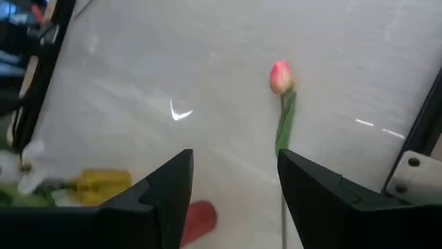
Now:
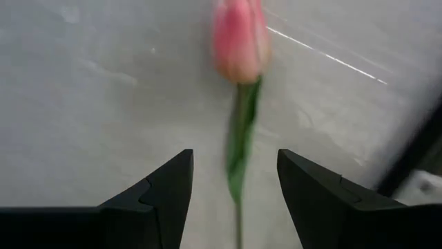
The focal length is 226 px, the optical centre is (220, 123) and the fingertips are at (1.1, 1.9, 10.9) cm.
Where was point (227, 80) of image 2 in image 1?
[276, 94]
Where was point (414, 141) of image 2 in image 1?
[410, 132]
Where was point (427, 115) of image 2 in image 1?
[416, 114]
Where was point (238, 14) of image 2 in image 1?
[276, 66]
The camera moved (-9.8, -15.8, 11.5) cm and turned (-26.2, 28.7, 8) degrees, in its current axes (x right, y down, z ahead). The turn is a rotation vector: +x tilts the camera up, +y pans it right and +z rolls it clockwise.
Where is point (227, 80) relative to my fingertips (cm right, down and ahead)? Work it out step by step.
Same point in image 1: (276, 94)
Lens distortion: small
Without the rotation = (276, 94) rotated by (26.2, -28.7, -8) degrees = (144, -30)
Parallax in y = -30 − 80 = -110 px
Pixels from centre = -30 − 123 = -153 px
Depth = (focal length × move down − pixels from centre × move ahead) / parallax = (226 × (-15.8) − (-153) × 11.5) / (-110) = (-3570.8 − (-1759.5)) / (-110) = -1811.3 / (-110) = 16.5 cm
Right of the camera = (x − centre x) × depth / focal length = (227 − 220) × 16.5 / 226 = 0.5 cm
Down from the camera = (y − centre y) × depth / focal length = (80 − 123) × 16.5 / 226 = -3.1 cm
From the fingertips = (right, down, depth) − fingertips = (0.5, -3.1, 16.5) − (1.1, 1.9, 10.9) = (-0.6, -5.0, 5.6) cm
Between the fingers? no
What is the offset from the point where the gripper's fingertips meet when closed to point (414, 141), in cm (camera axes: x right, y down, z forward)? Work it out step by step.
Same point in image 1: (410, 132)
Lens distortion: small
Without the rotation = (410, 132) rotated by (26.2, -28.7, -8) degrees = (267, 15)
Parallax in x = 267 − 414 = -147 px
Pixels from centre = 267 − 220 = 47 px
Depth = (focal length × move right − pixels from centre × move ahead) / parallax = (226 × (-9.8) − 47 × 11.5) / (-147) = (-2214.8 − 540.5) / (-147) = -2755.3 / (-147) = 18.7 cm
Right of the camera ≈ 16.3 cm
Down from the camera ≈ 1.5 cm
From the fingertips = (right, down, depth) − fingertips = (16.3, 1.5, 18.7) − (1.1, 1.9, 10.9) = (15.2, -0.4, 7.8) cm
Between the fingers? no
